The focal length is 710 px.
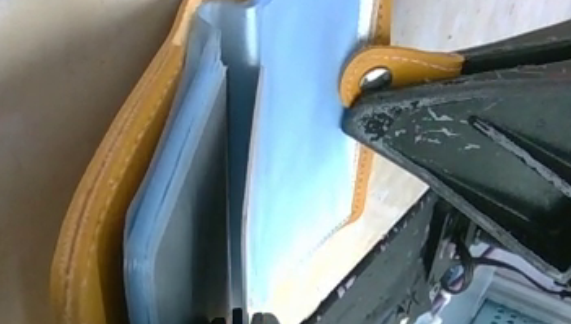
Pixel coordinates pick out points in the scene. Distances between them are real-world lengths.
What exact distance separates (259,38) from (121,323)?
0.071 metres

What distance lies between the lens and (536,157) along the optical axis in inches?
7.91

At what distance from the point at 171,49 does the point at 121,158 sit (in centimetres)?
3.2

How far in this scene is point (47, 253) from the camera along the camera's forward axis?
0.125 m

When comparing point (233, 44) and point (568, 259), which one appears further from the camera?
point (568, 259)

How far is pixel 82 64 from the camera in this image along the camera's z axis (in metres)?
0.118

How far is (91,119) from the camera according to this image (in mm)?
124

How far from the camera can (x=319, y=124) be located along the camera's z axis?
0.657 feet

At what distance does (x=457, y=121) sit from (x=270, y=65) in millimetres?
67

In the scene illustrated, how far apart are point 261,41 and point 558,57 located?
95mm

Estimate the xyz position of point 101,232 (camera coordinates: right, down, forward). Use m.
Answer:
(-0.026, 0.010, 0.098)

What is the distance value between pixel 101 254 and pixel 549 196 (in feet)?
0.497

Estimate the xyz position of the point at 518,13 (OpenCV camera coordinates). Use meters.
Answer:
(0.140, -0.088, 0.445)

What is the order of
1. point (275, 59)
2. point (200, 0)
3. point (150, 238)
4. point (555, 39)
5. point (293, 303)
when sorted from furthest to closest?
point (293, 303)
point (555, 39)
point (275, 59)
point (200, 0)
point (150, 238)

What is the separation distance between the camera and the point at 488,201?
215mm

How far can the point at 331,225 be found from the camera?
0.242 metres

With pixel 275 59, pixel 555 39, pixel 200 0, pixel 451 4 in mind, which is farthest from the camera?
pixel 451 4

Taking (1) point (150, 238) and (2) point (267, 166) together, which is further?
(2) point (267, 166)

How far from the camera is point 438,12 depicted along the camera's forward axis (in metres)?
0.292

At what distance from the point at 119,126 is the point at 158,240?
25mm

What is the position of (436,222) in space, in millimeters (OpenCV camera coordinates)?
(89, 36, 420)

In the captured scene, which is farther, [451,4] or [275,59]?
[451,4]

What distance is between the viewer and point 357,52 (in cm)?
20.2
